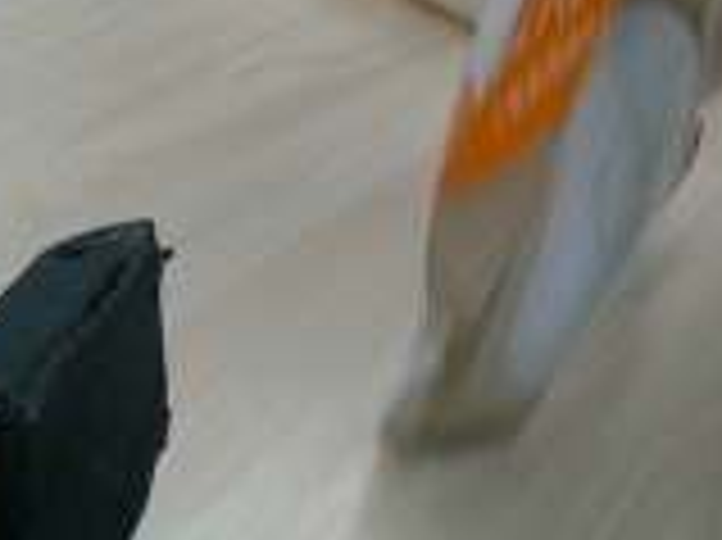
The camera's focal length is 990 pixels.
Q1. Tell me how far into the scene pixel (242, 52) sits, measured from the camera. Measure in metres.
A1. 0.354 m.

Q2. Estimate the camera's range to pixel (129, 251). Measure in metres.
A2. 0.090 m.

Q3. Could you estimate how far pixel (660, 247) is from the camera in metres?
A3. 0.305 m.

